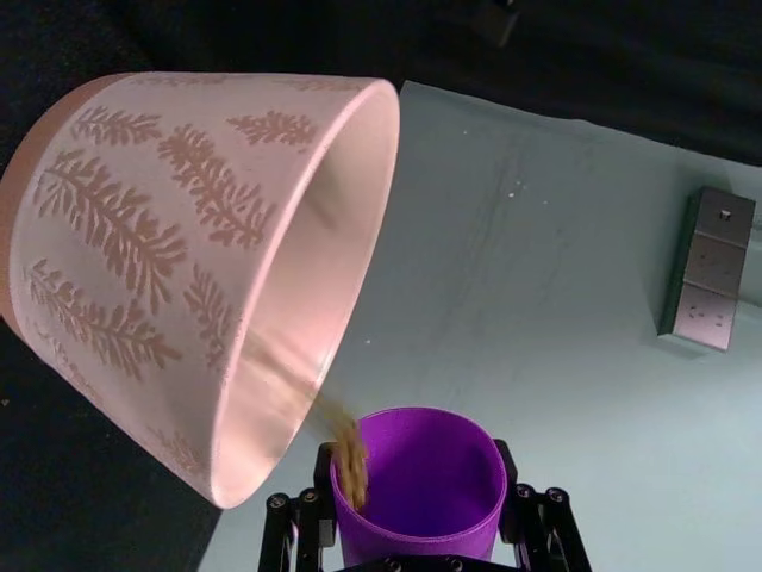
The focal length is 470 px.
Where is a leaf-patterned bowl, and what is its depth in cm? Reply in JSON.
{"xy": [192, 217], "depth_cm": 9.5}
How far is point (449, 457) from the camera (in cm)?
16.0
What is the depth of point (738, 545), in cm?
68.2
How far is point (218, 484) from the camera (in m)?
0.112
